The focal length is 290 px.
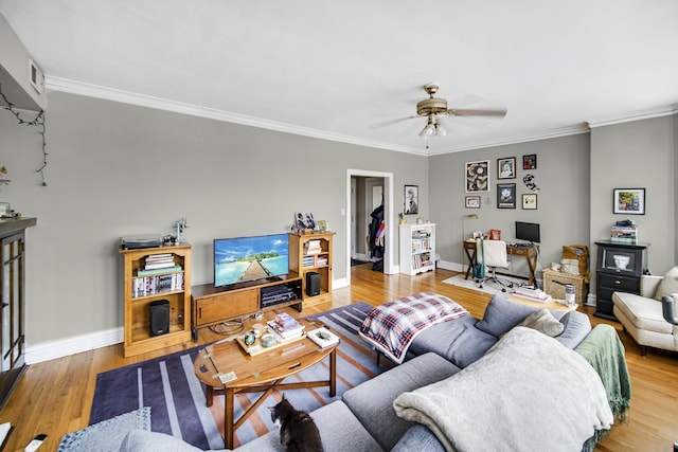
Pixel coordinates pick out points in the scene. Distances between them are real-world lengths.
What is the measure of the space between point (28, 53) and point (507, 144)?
619 cm

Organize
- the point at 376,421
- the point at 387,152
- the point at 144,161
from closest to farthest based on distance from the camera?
the point at 376,421, the point at 144,161, the point at 387,152

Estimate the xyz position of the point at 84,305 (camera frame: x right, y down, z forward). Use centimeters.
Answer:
(-251, 78, 281)

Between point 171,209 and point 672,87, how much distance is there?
5354 mm

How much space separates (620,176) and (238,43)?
15.8 feet

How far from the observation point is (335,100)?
3160mm

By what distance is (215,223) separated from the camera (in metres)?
3.57

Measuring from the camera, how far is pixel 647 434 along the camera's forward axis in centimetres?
183

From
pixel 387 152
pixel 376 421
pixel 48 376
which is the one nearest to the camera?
pixel 376 421

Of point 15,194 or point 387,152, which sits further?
point 387,152

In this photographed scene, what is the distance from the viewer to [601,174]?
392 cm

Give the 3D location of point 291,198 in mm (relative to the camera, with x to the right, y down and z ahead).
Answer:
(-704, -411, 4262)

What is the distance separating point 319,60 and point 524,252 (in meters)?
4.44

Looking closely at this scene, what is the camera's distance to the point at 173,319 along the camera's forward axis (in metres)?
3.19

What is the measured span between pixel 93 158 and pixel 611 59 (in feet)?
15.4

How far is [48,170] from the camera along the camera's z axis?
2.64 metres

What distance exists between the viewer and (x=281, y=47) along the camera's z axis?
2.11m

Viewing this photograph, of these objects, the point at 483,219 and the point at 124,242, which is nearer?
the point at 124,242

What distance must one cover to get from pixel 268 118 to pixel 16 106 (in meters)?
2.30

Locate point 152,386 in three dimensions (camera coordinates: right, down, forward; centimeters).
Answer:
(-147, 127, 225)

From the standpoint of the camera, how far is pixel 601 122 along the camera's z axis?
386 cm

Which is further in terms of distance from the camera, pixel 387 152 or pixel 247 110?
pixel 387 152

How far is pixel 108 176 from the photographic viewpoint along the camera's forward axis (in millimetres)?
2898
